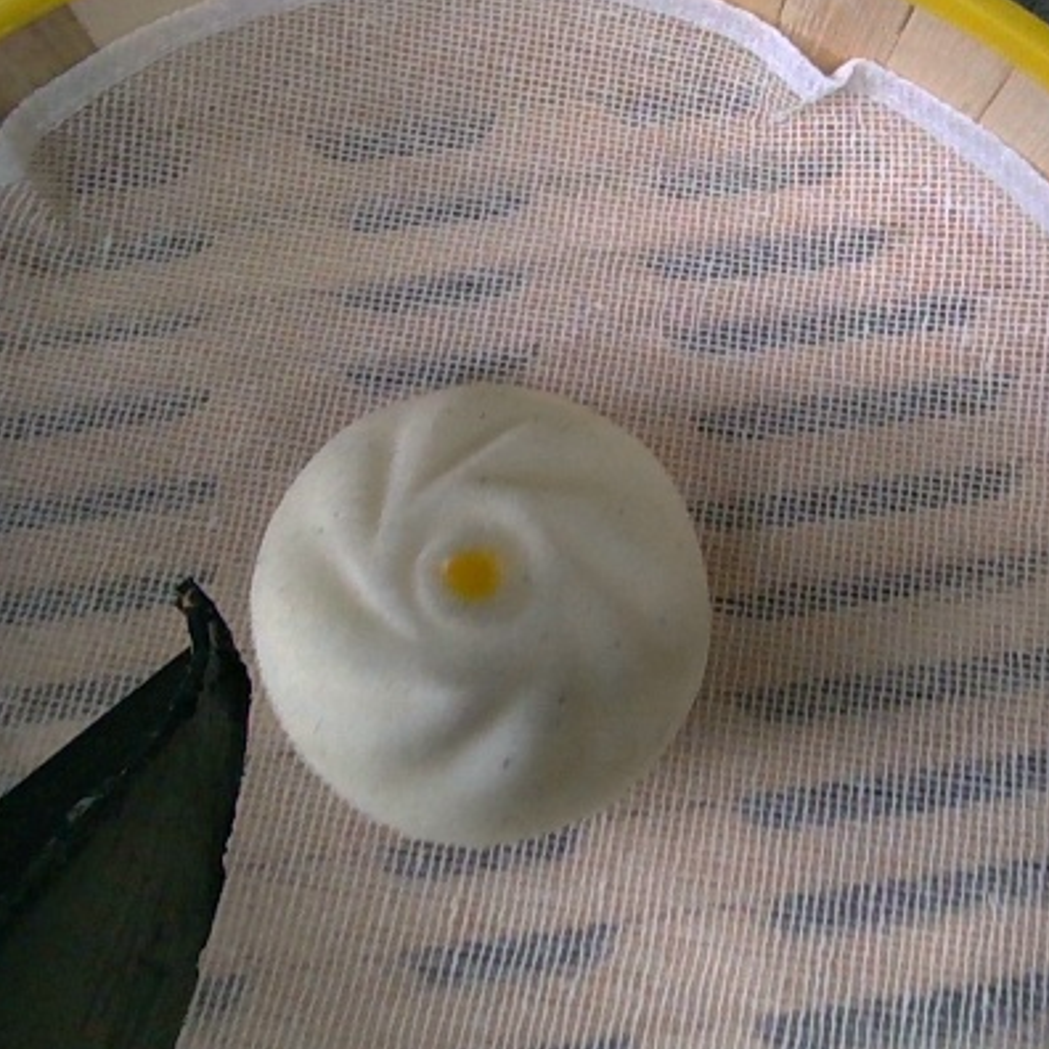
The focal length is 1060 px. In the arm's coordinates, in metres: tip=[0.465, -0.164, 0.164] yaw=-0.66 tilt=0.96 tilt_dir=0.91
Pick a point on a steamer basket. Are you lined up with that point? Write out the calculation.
Steamer basket: at (989, 939)
Where the gripper would land, going straight down: (654, 692)
Error right in the image ≈ 0.045 m
Error up in the image ≈ -0.024 m
Image right, in the arm's axes = (cos(yaw), sin(yaw)) = (cos(-0.66), sin(-0.66)) = (0.790, -0.613)
Image up, in the arm's axes = (-sin(yaw), cos(yaw)) = (0.613, 0.790)
Move = error right × image right + error up × image up = 0.045 × (0.790, -0.613) + (-0.024) × (0.613, 0.790) = (0.021, -0.047) m
New position = tip + move = (0.465, -0.164) + (0.021, -0.047) = (0.486, -0.211) m
Distance to move = √(0.021² + (-0.047)²) = 0.051 m
Lined up (within 0.02 m)? 0.051 ≥ 0.02, so no
